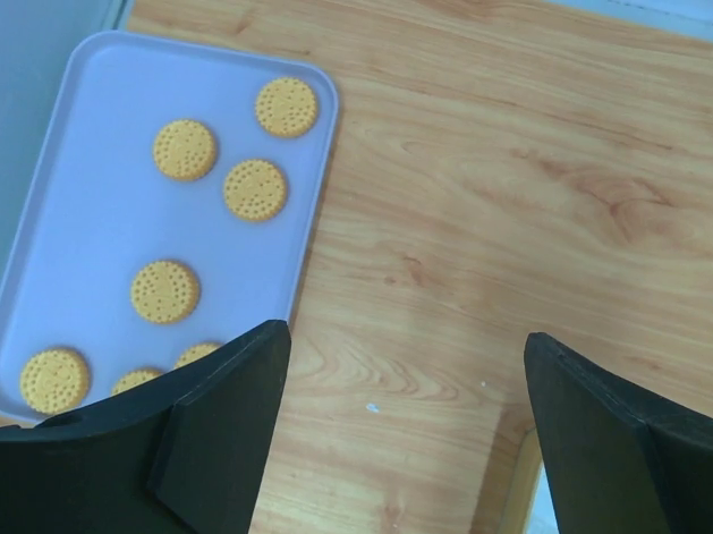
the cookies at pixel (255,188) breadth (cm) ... 5.1
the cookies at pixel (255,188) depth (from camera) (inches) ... 14.9
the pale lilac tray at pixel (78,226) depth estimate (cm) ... 38.4
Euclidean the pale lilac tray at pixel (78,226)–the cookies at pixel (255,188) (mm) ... 146
